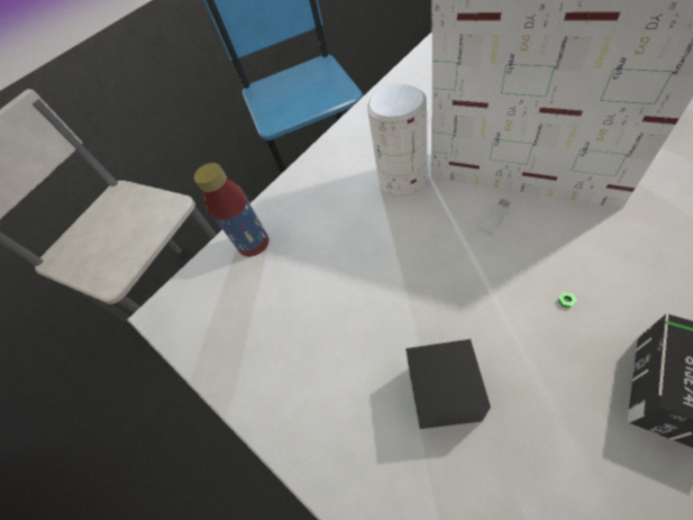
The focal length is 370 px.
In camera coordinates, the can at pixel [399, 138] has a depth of 41.2 cm.
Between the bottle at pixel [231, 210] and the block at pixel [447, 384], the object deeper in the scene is the bottle.
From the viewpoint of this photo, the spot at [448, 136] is 43.6 cm away.
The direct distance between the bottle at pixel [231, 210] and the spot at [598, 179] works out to 40.0 cm.
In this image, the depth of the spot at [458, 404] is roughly 28.9 cm.
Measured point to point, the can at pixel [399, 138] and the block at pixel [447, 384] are 26.1 cm apart.
